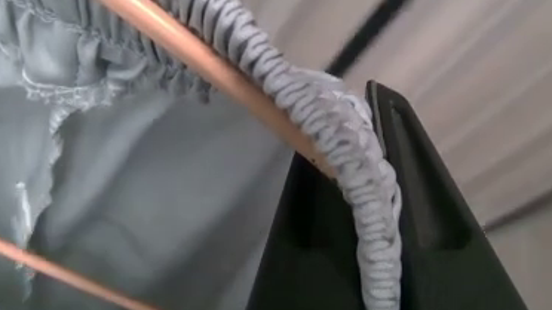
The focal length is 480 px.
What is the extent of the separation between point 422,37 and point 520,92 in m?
0.332

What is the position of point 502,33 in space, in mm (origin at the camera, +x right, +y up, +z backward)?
(566, 304, -1130)

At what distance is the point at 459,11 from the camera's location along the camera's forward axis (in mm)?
1109

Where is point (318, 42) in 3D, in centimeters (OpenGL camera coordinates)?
(11.4, 30.4, -126.0)

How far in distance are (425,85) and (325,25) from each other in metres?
0.336

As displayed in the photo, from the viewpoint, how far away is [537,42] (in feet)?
3.710

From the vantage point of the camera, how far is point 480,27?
3.714 ft

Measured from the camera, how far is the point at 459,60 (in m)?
1.218

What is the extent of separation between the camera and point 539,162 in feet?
4.782

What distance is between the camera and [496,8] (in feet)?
3.556

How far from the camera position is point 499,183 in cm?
157.8

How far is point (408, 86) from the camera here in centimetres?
131.6

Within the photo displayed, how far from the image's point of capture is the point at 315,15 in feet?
3.899

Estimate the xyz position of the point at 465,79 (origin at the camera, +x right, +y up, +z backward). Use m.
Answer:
(0.519, 0.207, -1.260)
